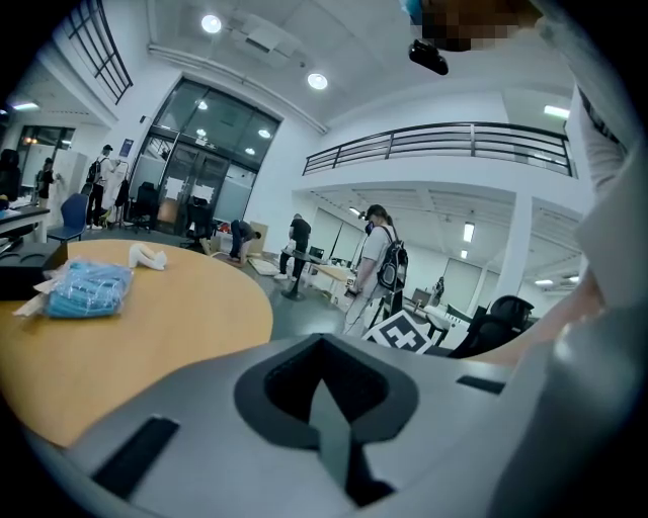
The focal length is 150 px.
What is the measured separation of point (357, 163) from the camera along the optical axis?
2791 millimetres

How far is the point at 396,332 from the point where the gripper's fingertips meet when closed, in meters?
0.114

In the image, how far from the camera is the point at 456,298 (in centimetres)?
436.3

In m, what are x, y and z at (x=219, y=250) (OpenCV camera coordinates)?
(-2.490, -0.229, 3.206)

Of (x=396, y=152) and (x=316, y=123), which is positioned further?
(x=316, y=123)

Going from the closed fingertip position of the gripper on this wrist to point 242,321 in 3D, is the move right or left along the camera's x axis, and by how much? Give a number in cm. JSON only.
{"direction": "left", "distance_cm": 23.9}

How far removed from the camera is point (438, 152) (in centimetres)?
182.5

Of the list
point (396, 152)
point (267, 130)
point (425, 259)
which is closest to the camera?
point (396, 152)

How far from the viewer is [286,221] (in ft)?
15.760

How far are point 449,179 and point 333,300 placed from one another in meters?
2.852

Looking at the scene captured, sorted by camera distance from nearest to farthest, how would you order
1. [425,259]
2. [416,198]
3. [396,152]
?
[396,152]
[416,198]
[425,259]

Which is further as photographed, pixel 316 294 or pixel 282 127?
pixel 282 127

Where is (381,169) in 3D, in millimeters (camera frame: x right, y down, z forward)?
(1014, -1619, 2398)

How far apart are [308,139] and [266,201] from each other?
242.8 centimetres

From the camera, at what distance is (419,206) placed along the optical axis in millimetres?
3012

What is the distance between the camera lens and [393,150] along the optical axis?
2.395m

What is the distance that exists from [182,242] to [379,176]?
4271 millimetres

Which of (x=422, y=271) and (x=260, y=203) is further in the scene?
(x=422, y=271)

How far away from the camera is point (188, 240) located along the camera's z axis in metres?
2.834

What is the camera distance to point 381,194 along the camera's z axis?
325.6 centimetres

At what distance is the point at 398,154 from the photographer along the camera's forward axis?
2.323m

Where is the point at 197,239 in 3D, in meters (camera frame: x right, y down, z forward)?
(-2.554, -0.421, 2.563)

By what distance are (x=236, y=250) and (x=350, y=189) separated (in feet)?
10.115

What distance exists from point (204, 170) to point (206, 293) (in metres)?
4.336

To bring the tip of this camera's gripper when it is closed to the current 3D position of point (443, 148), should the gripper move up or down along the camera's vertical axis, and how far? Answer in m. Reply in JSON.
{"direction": "up", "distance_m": 1.849}

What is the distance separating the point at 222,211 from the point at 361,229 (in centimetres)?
482.4

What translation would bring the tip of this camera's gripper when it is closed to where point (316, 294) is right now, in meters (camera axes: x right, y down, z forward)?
(-0.172, 0.674, 3.009)
